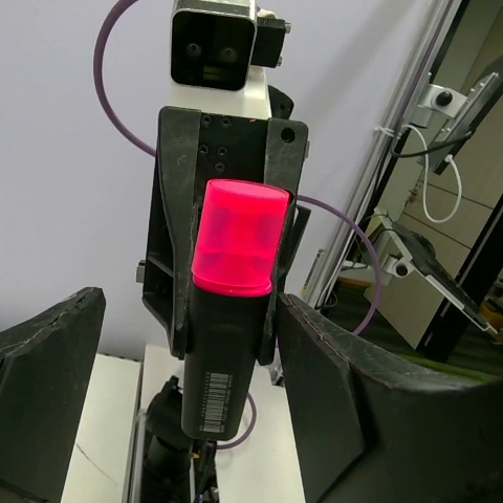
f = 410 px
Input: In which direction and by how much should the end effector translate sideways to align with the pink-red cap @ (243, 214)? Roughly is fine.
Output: Close to 2 cm to the right.
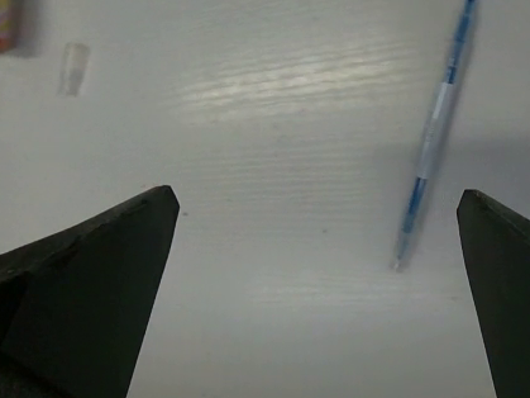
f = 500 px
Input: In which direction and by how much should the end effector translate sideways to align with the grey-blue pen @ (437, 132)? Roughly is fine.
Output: Close to 6 cm to the right.
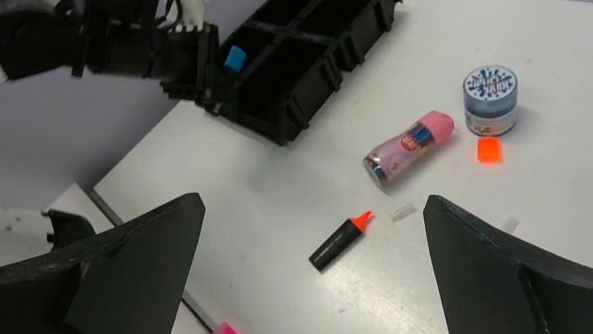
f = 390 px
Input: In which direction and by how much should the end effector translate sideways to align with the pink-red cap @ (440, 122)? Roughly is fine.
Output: Close to 15 cm to the right.
